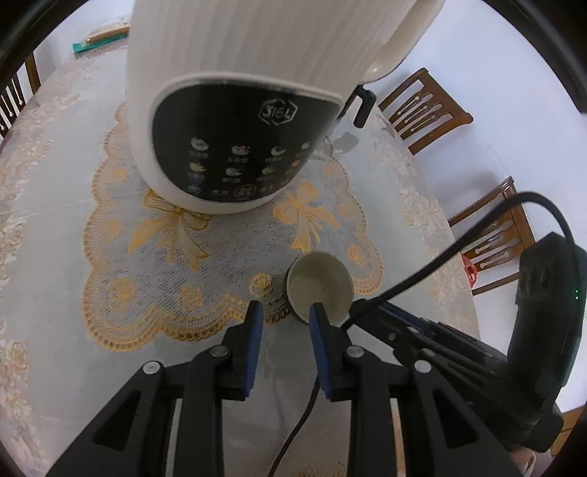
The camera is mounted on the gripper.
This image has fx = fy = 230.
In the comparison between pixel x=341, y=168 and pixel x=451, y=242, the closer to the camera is pixel x=341, y=168.
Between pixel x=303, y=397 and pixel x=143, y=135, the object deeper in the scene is pixel x=303, y=397.
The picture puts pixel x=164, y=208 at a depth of 173 mm.
